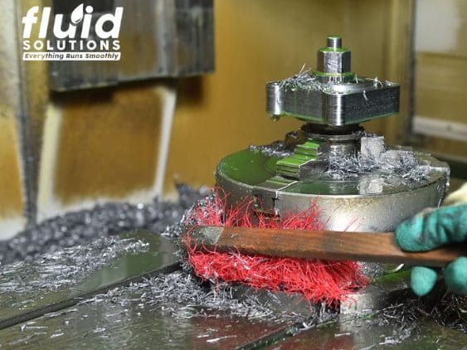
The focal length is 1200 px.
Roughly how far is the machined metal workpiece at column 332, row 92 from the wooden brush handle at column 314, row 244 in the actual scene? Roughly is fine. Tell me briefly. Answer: Around 171 millimeters.
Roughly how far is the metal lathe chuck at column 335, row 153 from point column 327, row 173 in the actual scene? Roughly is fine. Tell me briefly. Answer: Around 32 millimeters.
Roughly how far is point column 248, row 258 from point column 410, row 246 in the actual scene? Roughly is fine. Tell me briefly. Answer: Around 168 millimeters.
